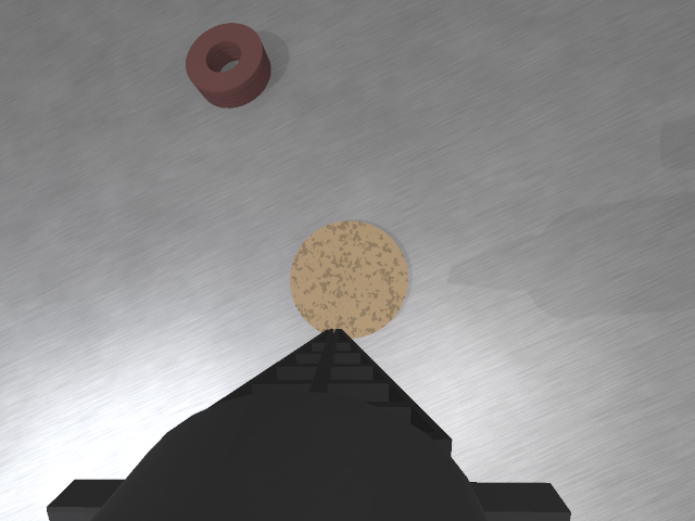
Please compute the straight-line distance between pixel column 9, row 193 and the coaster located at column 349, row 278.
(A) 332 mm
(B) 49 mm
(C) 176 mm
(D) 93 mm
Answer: A
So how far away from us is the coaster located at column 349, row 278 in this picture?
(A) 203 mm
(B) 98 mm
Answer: A
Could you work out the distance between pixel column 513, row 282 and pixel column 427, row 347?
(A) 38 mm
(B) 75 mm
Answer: B
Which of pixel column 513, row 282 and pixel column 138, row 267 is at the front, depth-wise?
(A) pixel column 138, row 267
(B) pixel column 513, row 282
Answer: B
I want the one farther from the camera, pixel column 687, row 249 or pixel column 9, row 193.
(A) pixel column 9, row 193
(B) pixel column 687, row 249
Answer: A
